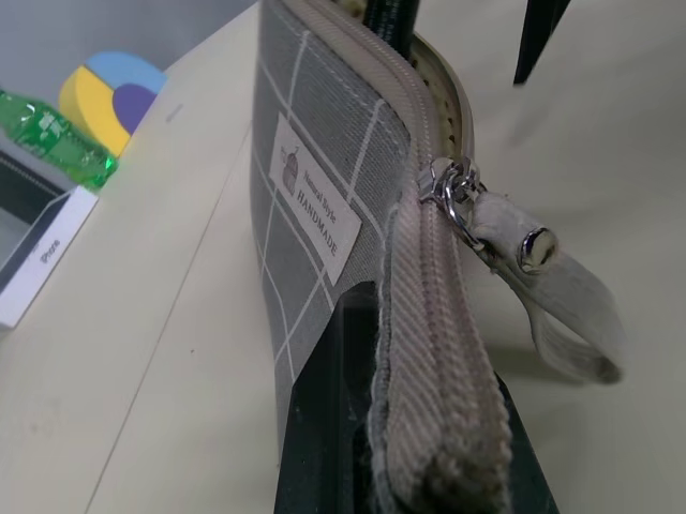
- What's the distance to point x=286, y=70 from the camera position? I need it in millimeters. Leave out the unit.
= 136
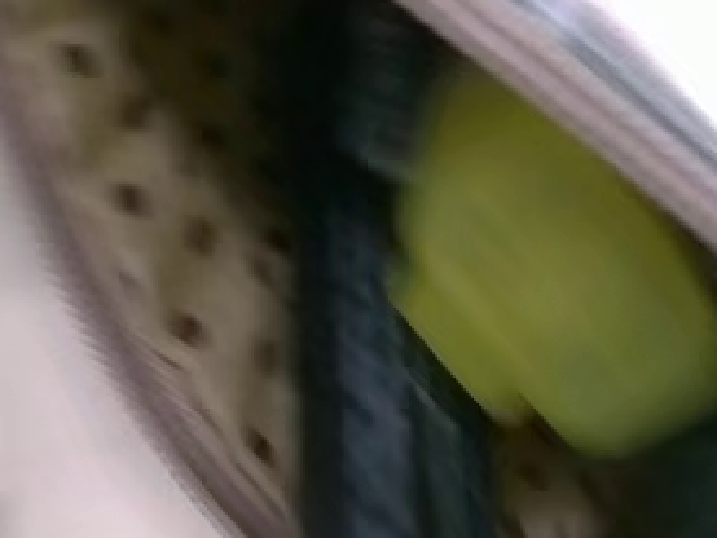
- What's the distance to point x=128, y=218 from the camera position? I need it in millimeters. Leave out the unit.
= 106
